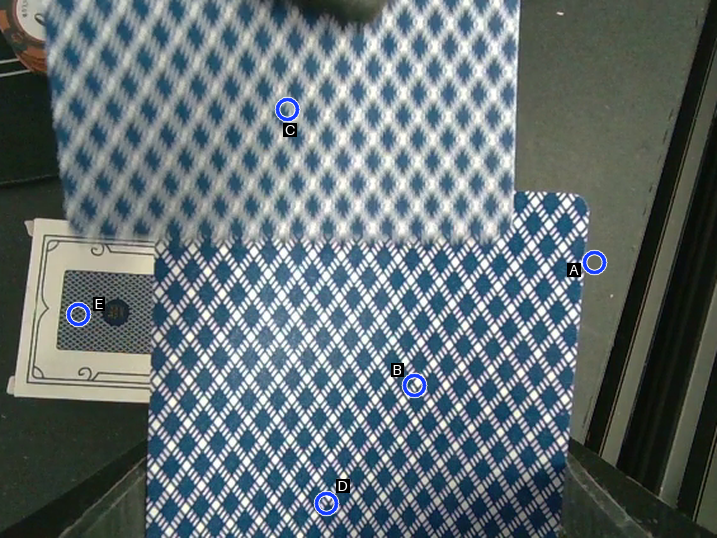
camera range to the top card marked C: 0.068 m
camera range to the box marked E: 0.176 m
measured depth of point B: 0.075 m
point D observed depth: 0.064 m
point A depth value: 0.218 m
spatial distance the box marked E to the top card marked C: 0.146 m
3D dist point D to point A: 0.191 m
